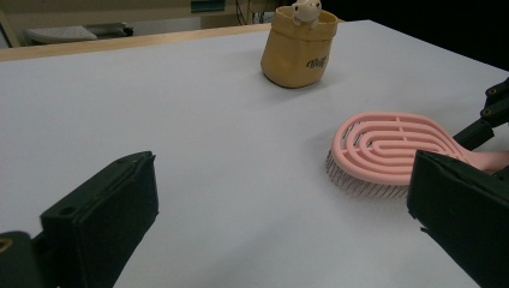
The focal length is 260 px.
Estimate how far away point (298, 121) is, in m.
0.267
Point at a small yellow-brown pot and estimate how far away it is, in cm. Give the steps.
Position in the image: (298, 46)
Endpoints: (286, 87), (305, 22)
Size in the image = sqrt((305 - 286)**2 + (87 - 22)**2) = 68 px
Actual size ~ 7.3 cm
Depth = focal length * actual size / size in the image = 260 * 7.3 / 68 = 27.9 cm
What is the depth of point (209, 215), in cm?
17.0
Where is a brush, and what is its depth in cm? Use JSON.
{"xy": [378, 139], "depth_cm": 20.6}
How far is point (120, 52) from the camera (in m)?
0.343
